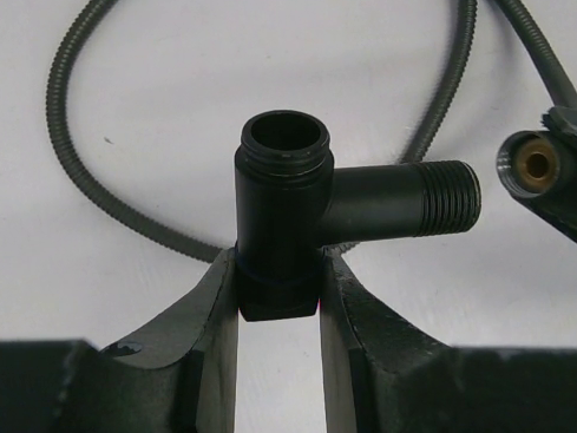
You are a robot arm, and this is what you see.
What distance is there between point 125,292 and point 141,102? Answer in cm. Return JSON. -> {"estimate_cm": 13.9}
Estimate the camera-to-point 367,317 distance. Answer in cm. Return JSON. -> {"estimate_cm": 9.1}
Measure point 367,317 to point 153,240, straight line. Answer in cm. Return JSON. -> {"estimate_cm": 26.4}
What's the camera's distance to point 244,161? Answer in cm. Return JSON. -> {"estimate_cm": 10.1}
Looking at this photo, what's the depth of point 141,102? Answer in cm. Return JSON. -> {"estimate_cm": 33.6}
